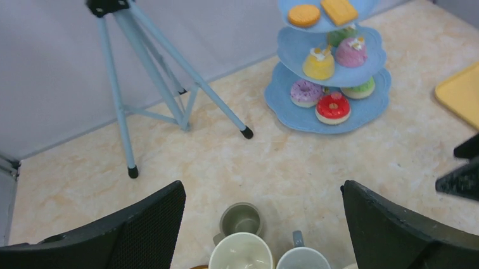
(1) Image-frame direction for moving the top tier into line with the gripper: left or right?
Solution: Left.
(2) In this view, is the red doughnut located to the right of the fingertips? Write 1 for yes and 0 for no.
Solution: 1
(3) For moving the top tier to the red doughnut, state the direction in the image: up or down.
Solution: Down.
